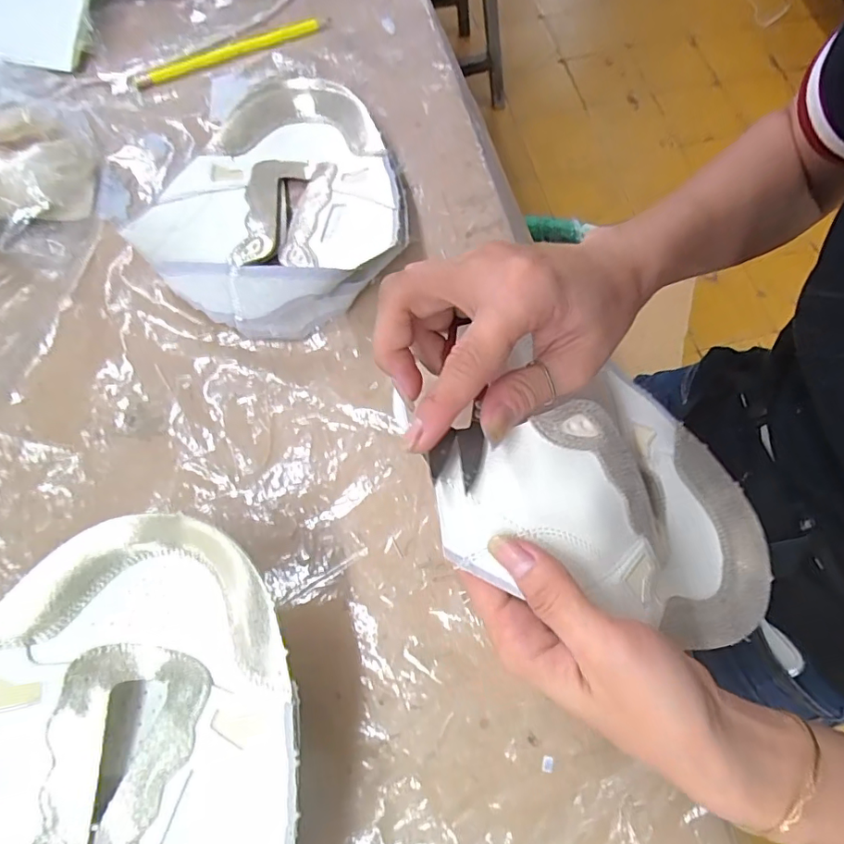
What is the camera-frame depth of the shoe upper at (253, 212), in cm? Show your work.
Edge pixels: (360, 99), (180, 298)
Physical size parallel to the image plane ≈ 18.9 cm
Size in pixels = sqrt((360 - 180)^2 + (298 - 99)^2) = 268 px
Focal length ≈ 530 px
Distance from the camera = focal length * physical size / size in pixels = 530 * 18.9 / 268 = 37.4 cm
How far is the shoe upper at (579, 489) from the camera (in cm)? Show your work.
Edge pixels: (438, 527), (763, 530)
Physical size parallel to the image plane ≈ 17.0 cm
Size in pixels = sqrt((763 - 438)^2 + (530 - 527)^2) = 325 px
Distance from the camera = focal length * physical size / size in pixels = 530 * 17.0 / 325 = 27.7 cm
